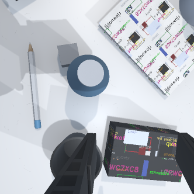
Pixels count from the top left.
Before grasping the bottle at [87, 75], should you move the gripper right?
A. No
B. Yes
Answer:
A
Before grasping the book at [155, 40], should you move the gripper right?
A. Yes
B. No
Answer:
A
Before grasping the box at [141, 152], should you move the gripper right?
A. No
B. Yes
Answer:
B
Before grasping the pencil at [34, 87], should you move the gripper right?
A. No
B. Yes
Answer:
A
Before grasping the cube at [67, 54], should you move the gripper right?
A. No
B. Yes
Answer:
A
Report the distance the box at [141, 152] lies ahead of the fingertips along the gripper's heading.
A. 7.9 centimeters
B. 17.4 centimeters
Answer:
B
